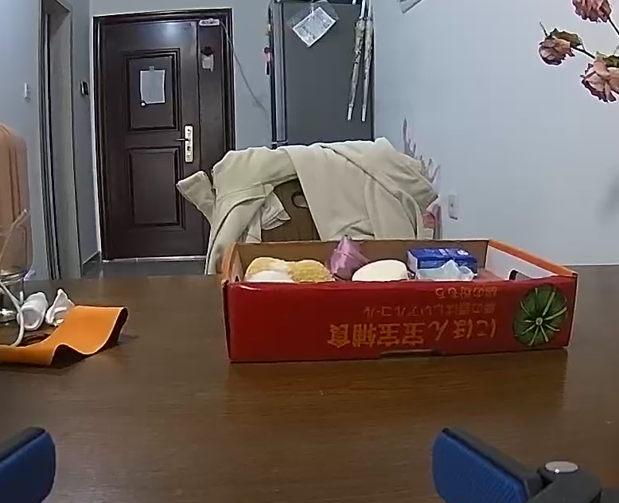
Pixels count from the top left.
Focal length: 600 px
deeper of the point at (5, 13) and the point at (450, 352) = point at (5, 13)
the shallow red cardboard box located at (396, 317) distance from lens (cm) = 50.4
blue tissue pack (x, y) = (441, 262)
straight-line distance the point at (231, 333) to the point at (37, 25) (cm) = 354.3
